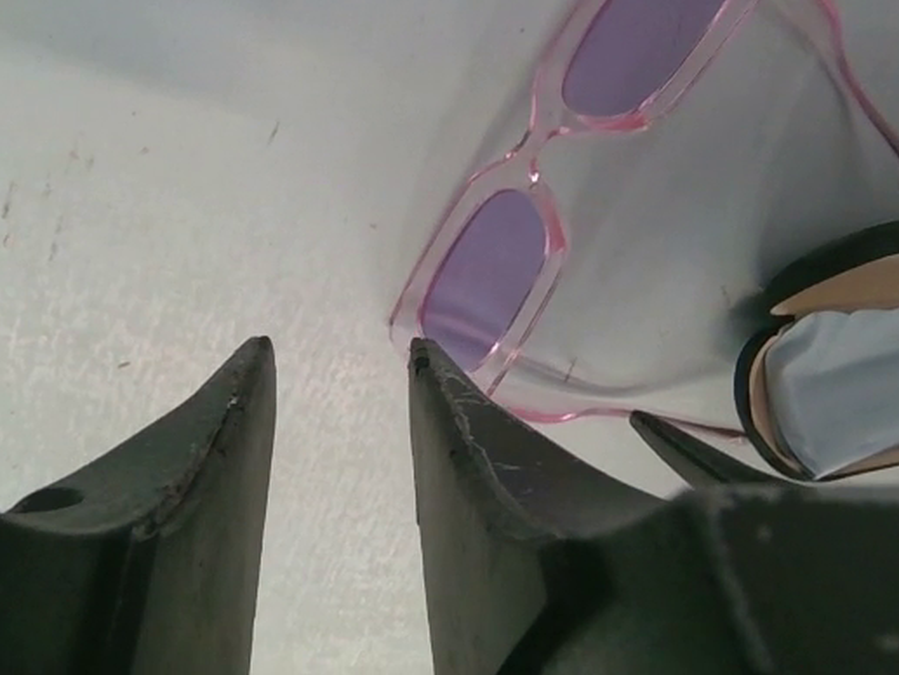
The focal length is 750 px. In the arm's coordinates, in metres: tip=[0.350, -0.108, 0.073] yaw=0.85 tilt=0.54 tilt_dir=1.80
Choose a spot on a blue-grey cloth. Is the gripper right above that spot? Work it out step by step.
Blue-grey cloth: pixel (884, 378)
Going straight down, the gripper lands at: (265, 235)
Offset right in the picture ≈ 0.244 m
Offset up in the picture ≈ -0.090 m
Picture right, in the arm's axes = (cos(yaw), sin(yaw)) = (cos(0.85), sin(0.85)) = (0.660, 0.751)
Picture up, in the arm's axes = (-sin(yaw), cos(yaw)) = (-0.751, 0.660)
Move = offset right × picture right + offset up × picture up = 0.244 × (0.660, 0.751) + (-0.090) × (-0.751, 0.660) = (0.229, 0.124) m
New position = tip + move = (0.350, -0.108) + (0.229, 0.124) = (0.579, 0.016) m
Length of the move = √(0.229² + 0.124²) = 0.260 m
Lined up (within 0.02 m)? 0.260 ≥ 0.02, so no
